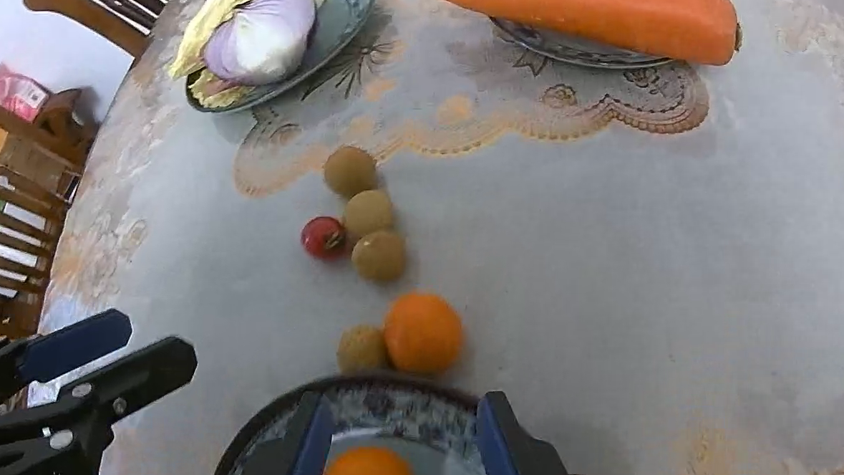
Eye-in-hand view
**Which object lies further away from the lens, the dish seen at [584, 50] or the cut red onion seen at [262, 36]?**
cut red onion

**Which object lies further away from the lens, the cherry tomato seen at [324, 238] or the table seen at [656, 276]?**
cherry tomato

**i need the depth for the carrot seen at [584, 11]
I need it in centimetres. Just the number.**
17.5

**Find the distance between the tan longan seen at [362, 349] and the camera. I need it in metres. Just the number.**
0.182

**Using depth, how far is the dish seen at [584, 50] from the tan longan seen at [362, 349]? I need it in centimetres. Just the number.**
20.6

